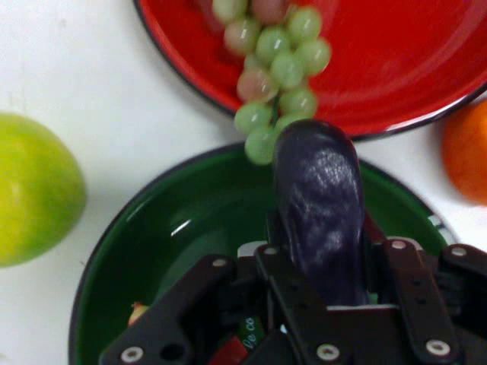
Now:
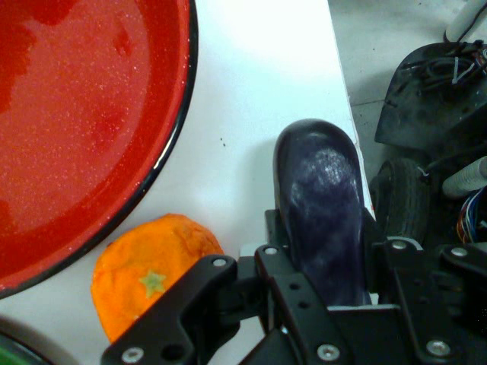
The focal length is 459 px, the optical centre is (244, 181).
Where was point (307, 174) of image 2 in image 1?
moved
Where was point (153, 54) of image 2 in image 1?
out of view
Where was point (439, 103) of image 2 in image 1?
out of view
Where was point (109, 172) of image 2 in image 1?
[454, 49]
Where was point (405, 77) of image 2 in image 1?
out of view
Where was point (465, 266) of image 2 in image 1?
on the gripper
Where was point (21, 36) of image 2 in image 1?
out of view
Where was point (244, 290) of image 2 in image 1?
moved
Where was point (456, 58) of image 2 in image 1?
out of view
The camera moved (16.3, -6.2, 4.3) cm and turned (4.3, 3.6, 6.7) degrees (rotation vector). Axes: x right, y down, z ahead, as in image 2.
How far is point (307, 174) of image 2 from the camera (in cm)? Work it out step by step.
In image 1: it moved, so can't triangulate
Depth ≈ 17.3 cm
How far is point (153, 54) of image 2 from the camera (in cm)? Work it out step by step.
In image 1: out of view, so can't triangulate
Depth ≈ 24.0 cm
